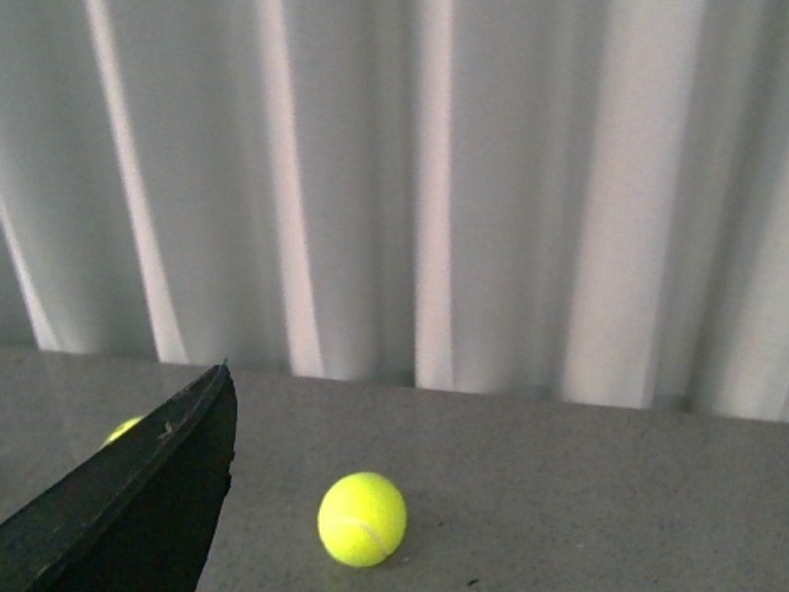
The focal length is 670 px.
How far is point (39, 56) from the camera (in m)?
0.616
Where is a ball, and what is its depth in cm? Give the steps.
Location: (365, 512)
Endpoints: (362, 473), (362, 565)
Apparent size = 565 - 473 = 92 px
True size ~ 6.6 cm
Distance = focal length * true size / apparent size = 670 * 6.6 / 92 = 48.1 cm
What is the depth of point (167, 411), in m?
0.087
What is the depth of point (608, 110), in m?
0.570
